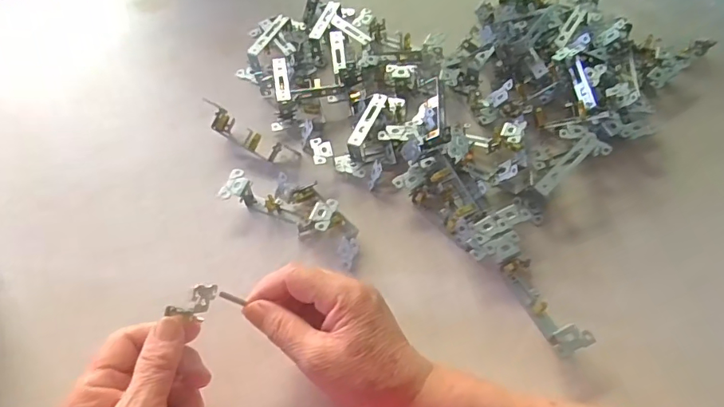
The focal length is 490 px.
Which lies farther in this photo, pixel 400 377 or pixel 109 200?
pixel 109 200

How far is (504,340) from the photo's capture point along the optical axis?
391 mm

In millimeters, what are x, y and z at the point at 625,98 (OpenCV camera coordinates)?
(260, -103, 487)

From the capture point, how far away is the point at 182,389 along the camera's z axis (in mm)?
339

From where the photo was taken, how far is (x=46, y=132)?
52.1 cm

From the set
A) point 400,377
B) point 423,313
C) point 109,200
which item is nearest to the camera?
point 400,377

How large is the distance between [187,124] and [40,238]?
0.17 meters

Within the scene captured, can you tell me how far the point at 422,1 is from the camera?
2.127ft

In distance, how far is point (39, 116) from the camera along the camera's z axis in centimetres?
53.5

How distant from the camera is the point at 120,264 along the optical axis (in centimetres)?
44.3

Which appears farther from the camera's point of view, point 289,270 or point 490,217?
point 490,217

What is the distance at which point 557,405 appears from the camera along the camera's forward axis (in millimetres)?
319

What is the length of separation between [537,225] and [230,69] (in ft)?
1.22

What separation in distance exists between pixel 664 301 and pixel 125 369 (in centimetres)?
43.9

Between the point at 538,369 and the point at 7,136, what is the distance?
560 mm

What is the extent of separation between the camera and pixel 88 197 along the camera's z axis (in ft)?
1.57

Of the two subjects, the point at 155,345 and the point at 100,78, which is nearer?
the point at 155,345

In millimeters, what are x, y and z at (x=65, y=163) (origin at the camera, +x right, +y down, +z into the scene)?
(-300, -41, 499)

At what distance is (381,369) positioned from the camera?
0.32 meters

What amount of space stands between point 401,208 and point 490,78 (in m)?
0.19

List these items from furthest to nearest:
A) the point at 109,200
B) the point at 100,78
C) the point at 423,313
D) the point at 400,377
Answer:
1. the point at 100,78
2. the point at 109,200
3. the point at 423,313
4. the point at 400,377

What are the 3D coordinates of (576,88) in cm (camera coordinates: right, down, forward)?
(21.5, -11.6, 49.6)
